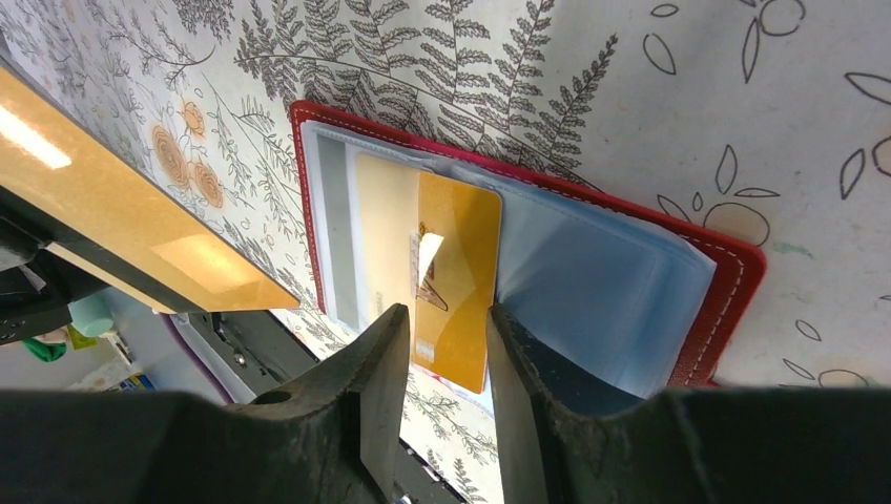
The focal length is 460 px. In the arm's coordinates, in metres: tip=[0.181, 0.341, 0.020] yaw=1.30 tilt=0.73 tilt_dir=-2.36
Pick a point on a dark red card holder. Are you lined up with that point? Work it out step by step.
Dark red card holder: pixel (738, 256)
Where the gripper would land if it went straight down: (464, 299)
Error right in the picture ≈ 0.072 m
Error up in the picture ≈ 0.040 m
Picture right, in the arm's axes = (cos(yaw), sin(yaw)) = (cos(1.30), sin(1.30)) = (0.267, 0.964)
Picture up, in the arm's axes = (-sin(yaw), cos(yaw)) = (-0.964, 0.267)
Move = error right · picture right + error up · picture up = 0.072 · (0.267, 0.964) + 0.040 · (-0.964, 0.267) = (-0.019, 0.080) m
Goal = tip + move = (0.181, 0.341) + (-0.019, 0.080) = (0.162, 0.421) m
Distance to move = √((-0.019)² + 0.080²) = 0.082 m
Lined up (within 0.02 m)? 0.082 ≥ 0.02, so no
